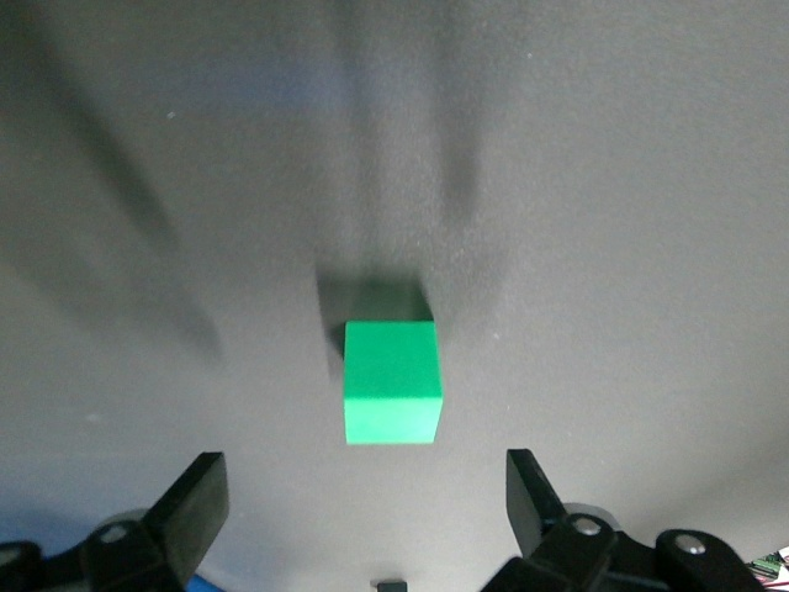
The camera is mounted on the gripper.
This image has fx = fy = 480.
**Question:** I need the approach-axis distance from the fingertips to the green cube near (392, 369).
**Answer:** approx. 0.9 cm

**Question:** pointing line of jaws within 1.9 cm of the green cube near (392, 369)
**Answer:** nope

